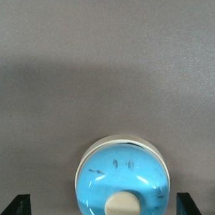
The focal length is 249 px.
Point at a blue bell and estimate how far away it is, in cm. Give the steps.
Pixel: (122, 193)
Edges: (75, 186), (169, 186)
Size in pixels = 169 - 75 = 94 px
Real size ≈ 5.7 cm
Distance = focal length × real size / size in pixels = 249 × 5.7 / 94 = 15.1 cm
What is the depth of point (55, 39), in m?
0.165
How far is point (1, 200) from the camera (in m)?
0.181
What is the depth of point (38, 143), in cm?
17.5
